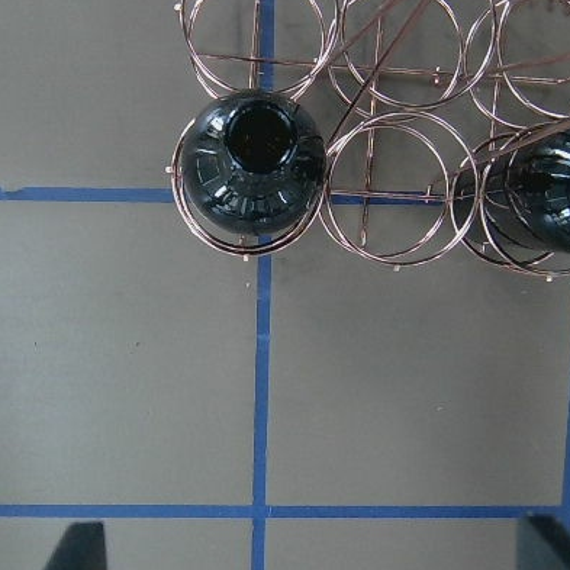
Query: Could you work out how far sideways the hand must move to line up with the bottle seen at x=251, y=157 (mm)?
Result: Lining my fingers up with the bottle seen at x=251, y=157 takes a sideways move of 14 mm left.
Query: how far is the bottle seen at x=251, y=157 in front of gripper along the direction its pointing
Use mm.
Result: Along the gripper's pointing direction, the bottle seen at x=251, y=157 lies ahead of the fingertips by 80 mm.
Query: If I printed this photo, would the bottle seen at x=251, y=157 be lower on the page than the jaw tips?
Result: No.
